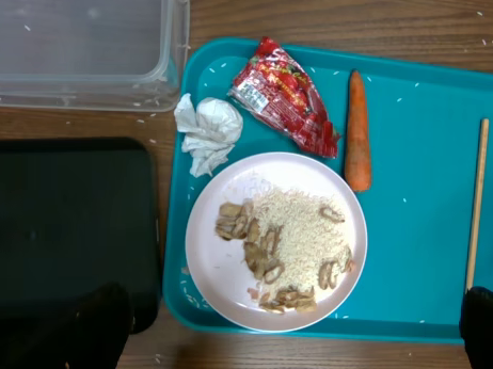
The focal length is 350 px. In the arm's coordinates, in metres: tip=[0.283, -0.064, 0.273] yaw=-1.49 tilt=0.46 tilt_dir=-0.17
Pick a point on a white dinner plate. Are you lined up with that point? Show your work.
White dinner plate: pixel (286, 171)
Spot straight below the gripper: (264, 208)
Gap right in the image ≈ 0.022 m
Gap up in the image ≈ 0.039 m
Image right, in the arm's axes = (cos(yaw), sin(yaw)) = (cos(-1.49), sin(-1.49)) = (0.081, -0.997)
Image up, in the arm's axes = (-sin(yaw), cos(yaw)) = (0.997, 0.081)
Move = gap right × image right + gap up × image up = 0.022 × (0.081, -0.997) + 0.039 × (0.997, 0.081) = (0.041, -0.019) m
Target = tip + move = (0.283, -0.064) + (0.041, -0.019) = (0.324, -0.083) m
Distance to move = √(0.041² + (-0.019)²) = 0.045 m
Lined up (within 0.02 m)? 0.045 ≥ 0.02, so no
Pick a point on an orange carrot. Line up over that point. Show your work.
Orange carrot: pixel (356, 161)
Spot straight below the gripper: (264, 208)
Gap right in the image ≈ 0.093 m
Gap up in the image ≈ 0.050 m
Image right, in the arm's axes = (cos(yaw), sin(yaw)) = (cos(-1.49), sin(-1.49)) = (0.081, -0.997)
Image up, in the arm's axes = (-sin(yaw), cos(yaw)) = (0.997, 0.081)
Move = gap right × image right + gap up × image up = 0.093 × (0.081, -0.997) + 0.050 × (0.997, 0.081) = (0.057, -0.089) m
Target = tip + move = (0.283, -0.064) + (0.057, -0.089) = (0.340, -0.153) m
Distance to move = √(0.057² + (-0.089)²) = 0.106 m
Lined up before moving (within 0.02 m)? 0.106 ≥ 0.02, so no
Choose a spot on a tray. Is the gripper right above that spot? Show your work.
Tray: pixel (430, 101)
Spot straight below the gripper: (264, 208)
Gap right in the image ≈ 0.185 m
Gap up in the image ≈ 0.119 m
Image right, in the arm's axes = (cos(yaw), sin(yaw)) = (cos(-1.49), sin(-1.49)) = (0.081, -0.997)
Image up, in the arm's axes = (-sin(yaw), cos(yaw)) = (0.997, 0.081)
Move = gap right × image right + gap up × image up = 0.185 × (0.081, -0.997) + 0.119 × (0.997, 0.081) = (0.134, -0.175) m
Target = tip + move = (0.283, -0.064) + (0.134, -0.175) = (0.417, -0.239) m
Distance to move = √(0.134² + (-0.175)²) = 0.220 m
Lined up (within 0.02 m)? 0.220 ≥ 0.02, so no
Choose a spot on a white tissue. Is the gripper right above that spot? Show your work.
White tissue: pixel (209, 127)
Spot straight below the gripper: (264, 208)
Gap right in the image ≈ -0.054 m
Gap up in the image ≈ 0.080 m
Image right, in the arm's axes = (cos(yaw), sin(yaw)) = (cos(-1.49), sin(-1.49)) = (0.081, -0.997)
Image up, in the arm's axes = (-sin(yaw), cos(yaw)) = (0.997, 0.081)
Move = gap right × image right + gap up × image up = -0.054 × (0.081, -0.997) + 0.080 × (0.997, 0.081) = (0.075, 0.060) m
Target = tip + move = (0.283, -0.064) + (0.075, 0.060) = (0.358, -0.004) m
Distance to move = √(0.075² + 0.060²) = 0.096 m
Lined up (within 0.02 m)? 0.096 ≥ 0.02, so no
